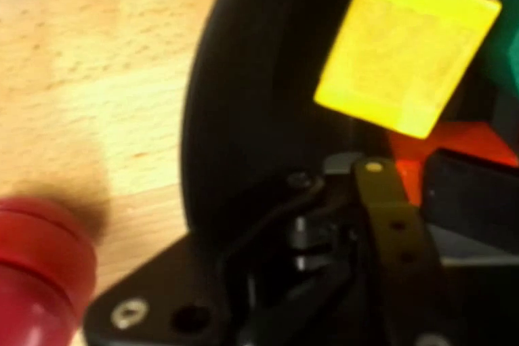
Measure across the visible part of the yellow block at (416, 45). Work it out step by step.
True span ≈ 3.4 cm
Edge pixels: (345, 16), (467, 67)
Span in the image = √((467 − 345)² + (67 − 16)²) = 132 px
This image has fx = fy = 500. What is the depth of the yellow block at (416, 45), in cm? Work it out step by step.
Distance from the camera = focal length × true span / span in the image = 500 × 3.4 / 132 = 12.9 cm
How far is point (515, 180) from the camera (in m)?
0.125
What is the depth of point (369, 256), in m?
0.088
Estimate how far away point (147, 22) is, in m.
0.153
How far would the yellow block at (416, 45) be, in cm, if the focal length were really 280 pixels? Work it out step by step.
Distance from the camera = focal length × true span / span in the image = 280 × 3.4 / 132 = 7.2 cm
